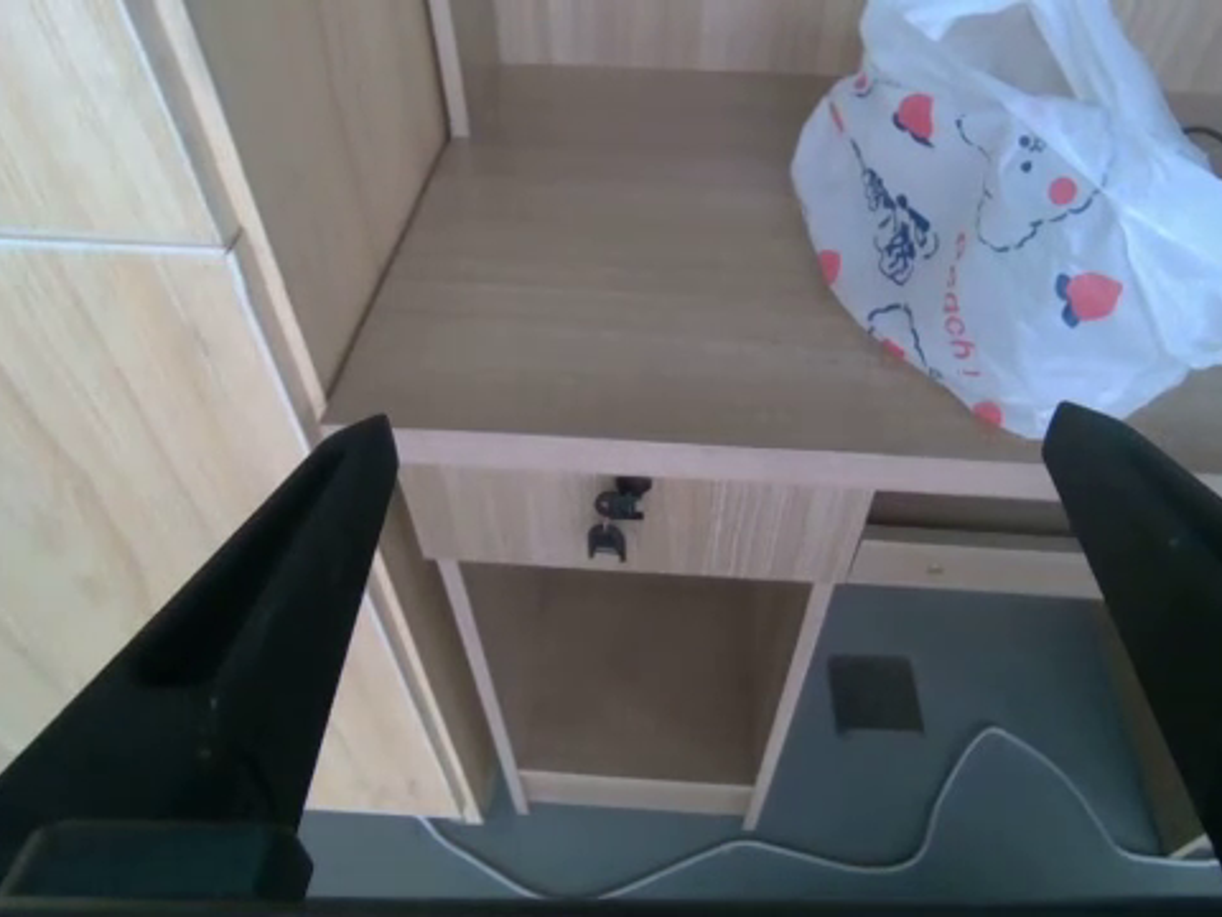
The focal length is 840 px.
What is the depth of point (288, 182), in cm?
40.6
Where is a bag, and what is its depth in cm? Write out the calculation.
Pixel: (1022, 207)
Edge pixels: (889, 347), (1165, 102)
Span in the image = √((1165 − 889)² + (347 − 102)²) = 369 px
True span ≈ 17.0 cm
Depth = focal length × true span / span in the image = 840 × 17.0 / 369 = 38.7 cm
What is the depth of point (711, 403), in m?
0.470
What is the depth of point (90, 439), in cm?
47.6
